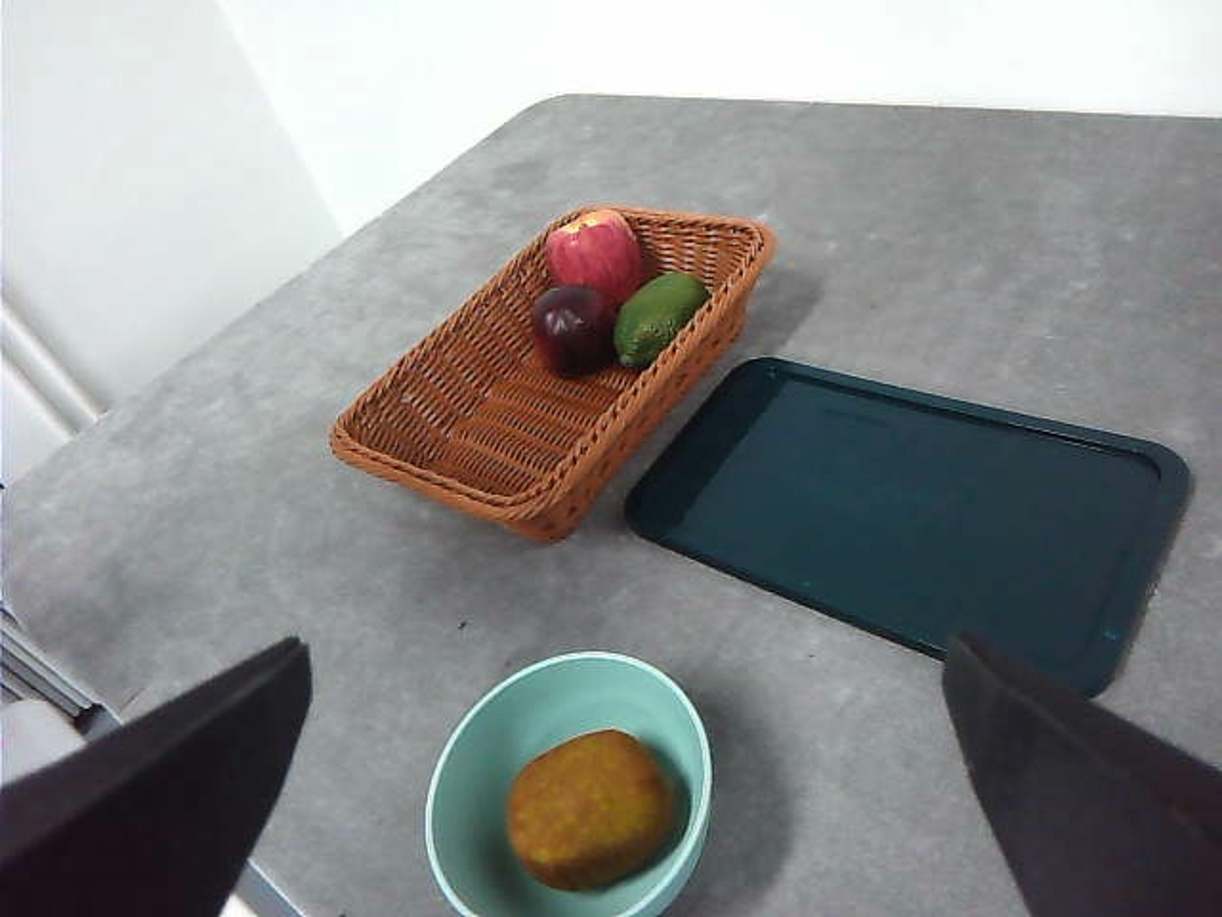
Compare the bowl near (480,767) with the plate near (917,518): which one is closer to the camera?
the bowl

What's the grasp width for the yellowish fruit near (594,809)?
6.6 centimetres

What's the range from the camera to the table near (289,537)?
58.3 centimetres

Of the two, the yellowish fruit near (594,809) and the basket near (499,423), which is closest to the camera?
the yellowish fruit

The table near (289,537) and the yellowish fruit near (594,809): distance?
33.2 centimetres

